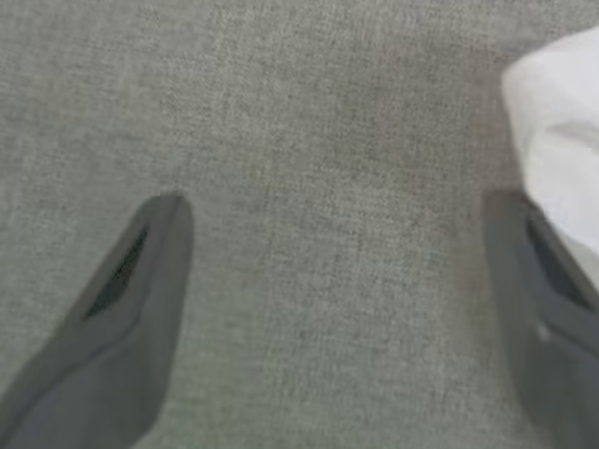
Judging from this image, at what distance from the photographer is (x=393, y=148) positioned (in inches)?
7.42

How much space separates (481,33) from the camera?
0.201m

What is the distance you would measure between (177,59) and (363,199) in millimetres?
61

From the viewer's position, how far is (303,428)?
17.3 centimetres

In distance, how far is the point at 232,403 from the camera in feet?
0.566

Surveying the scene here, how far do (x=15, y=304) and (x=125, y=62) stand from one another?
0.064m

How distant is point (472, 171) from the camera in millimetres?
190

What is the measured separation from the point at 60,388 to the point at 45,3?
14.6 centimetres

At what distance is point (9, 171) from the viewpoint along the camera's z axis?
0.594ft

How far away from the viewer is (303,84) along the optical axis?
0.190 m

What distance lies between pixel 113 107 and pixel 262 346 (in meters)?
0.070

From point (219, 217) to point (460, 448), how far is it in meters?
0.077

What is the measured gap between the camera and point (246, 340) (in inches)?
6.90

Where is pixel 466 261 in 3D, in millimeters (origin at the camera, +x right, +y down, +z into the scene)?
(41, 9, 185)

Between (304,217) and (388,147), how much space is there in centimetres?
2.9

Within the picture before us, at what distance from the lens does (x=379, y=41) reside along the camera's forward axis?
19.7 cm

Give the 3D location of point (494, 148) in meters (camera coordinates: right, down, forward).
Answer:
(0.052, -0.020, 0.192)

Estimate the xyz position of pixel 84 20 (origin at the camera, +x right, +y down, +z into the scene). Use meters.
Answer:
(-0.057, -0.054, 0.193)
